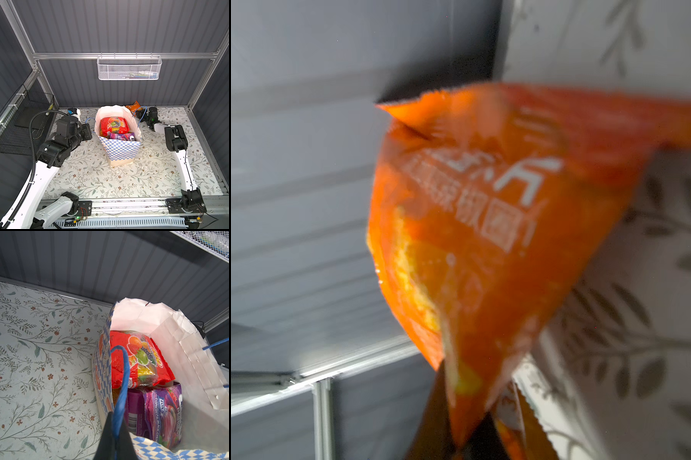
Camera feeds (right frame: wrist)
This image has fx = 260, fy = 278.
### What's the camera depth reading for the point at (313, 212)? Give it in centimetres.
18

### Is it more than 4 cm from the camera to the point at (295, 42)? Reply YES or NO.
YES

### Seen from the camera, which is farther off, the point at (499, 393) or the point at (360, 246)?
point at (360, 246)

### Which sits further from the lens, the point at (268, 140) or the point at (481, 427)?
point at (268, 140)

